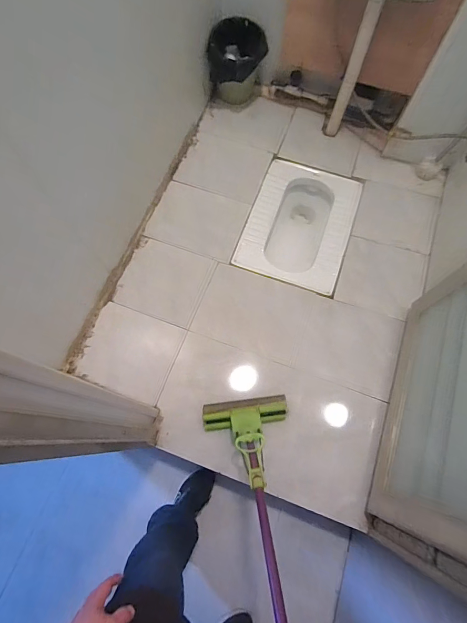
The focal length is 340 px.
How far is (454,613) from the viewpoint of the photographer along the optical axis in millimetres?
648

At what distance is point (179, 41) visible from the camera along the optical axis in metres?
1.228

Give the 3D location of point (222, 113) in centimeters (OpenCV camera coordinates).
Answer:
(-5.5, -95.4, 162.7)

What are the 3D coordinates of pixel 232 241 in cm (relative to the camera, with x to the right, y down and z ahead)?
(-0.3, -28.5, 137.7)

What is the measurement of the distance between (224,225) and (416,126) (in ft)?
2.876

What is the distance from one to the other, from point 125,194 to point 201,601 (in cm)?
139.2

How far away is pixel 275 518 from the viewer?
122.2cm

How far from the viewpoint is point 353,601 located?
103.3cm

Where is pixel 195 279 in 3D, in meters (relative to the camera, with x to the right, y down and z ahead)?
(-0.143, -0.121, 1.283)

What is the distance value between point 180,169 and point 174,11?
0.524 m

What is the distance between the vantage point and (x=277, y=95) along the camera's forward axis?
164.8 centimetres

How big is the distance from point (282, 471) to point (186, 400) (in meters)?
0.393

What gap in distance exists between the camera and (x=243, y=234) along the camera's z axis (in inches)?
54.64

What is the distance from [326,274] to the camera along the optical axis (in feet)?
4.408

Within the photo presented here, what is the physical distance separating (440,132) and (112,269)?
1.428 metres

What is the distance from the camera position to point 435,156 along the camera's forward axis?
1.438 m

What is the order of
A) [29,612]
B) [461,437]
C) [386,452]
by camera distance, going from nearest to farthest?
[461,437] → [386,452] → [29,612]

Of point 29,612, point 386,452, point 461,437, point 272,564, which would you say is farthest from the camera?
point 29,612

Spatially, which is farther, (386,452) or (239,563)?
(239,563)

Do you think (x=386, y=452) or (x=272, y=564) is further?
(x=386, y=452)

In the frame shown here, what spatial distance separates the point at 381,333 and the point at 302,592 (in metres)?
0.928

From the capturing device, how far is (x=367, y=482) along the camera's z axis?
1039mm

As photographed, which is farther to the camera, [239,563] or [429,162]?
[429,162]
